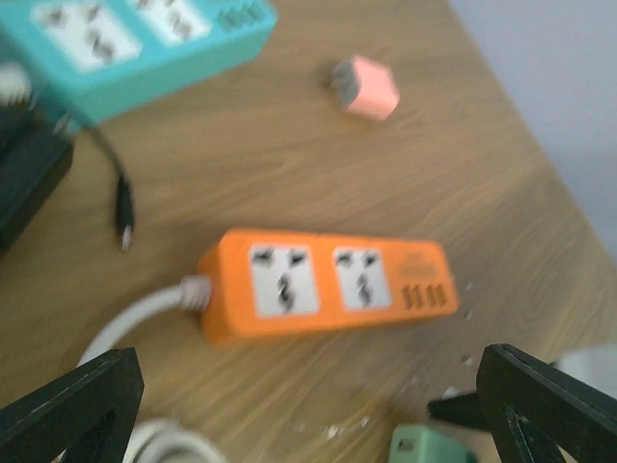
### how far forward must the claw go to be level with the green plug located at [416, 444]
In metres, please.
About 0.058 m.

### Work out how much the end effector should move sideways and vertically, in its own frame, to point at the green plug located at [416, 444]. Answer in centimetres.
Right: 5.6 cm, down: 11.0 cm.

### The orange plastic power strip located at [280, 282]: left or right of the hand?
Left.

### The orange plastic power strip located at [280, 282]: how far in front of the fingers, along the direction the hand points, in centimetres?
About 8.0 cm.

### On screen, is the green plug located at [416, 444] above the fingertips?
No.

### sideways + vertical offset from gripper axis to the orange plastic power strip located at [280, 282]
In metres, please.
Left: 0.014 m, down: 0.025 m.

